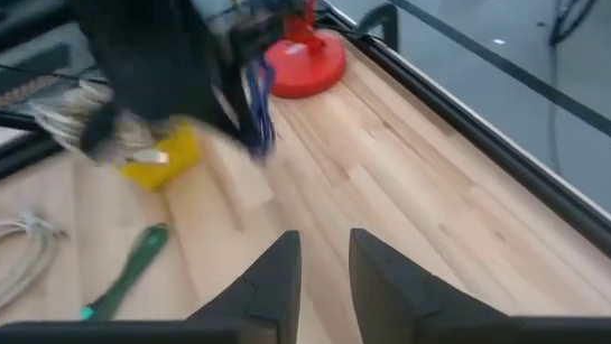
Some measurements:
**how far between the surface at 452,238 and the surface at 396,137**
approx 0.161 m

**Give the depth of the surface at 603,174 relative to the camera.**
Close to 1.331 m.

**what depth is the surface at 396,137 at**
Its depth is about 0.501 m.

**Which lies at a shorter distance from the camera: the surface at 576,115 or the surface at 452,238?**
The surface at 452,238 is nearer the lens.

